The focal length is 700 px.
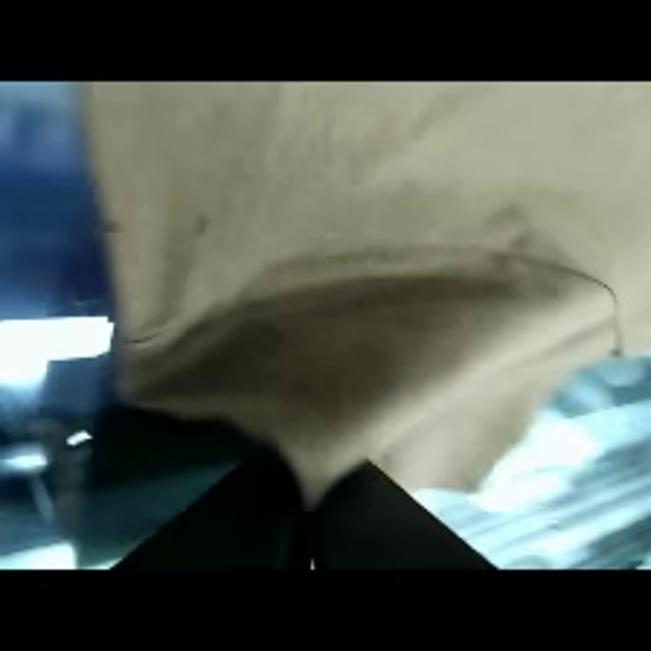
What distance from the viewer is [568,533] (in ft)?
1.467

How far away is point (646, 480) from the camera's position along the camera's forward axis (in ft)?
1.521

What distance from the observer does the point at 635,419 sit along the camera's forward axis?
0.380m
